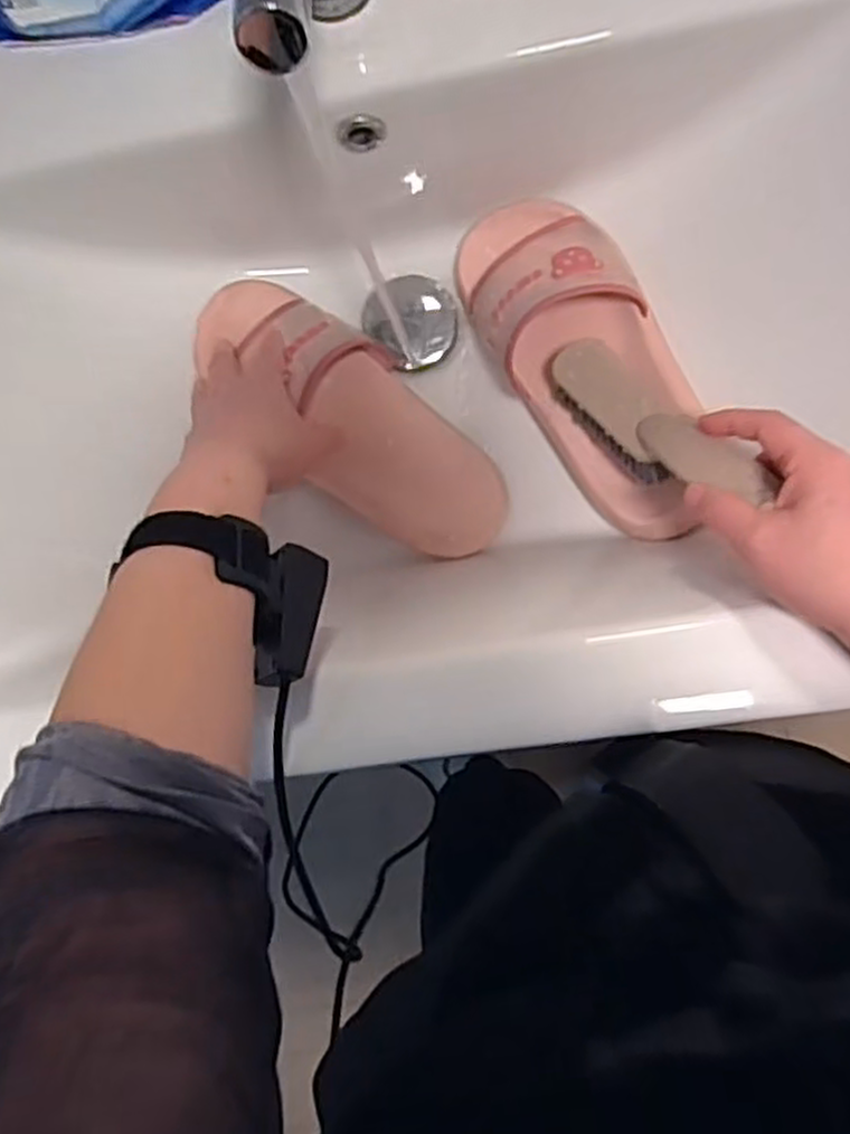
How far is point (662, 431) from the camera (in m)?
0.468
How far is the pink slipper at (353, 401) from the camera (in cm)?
58.8
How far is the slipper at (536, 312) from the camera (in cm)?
55.4
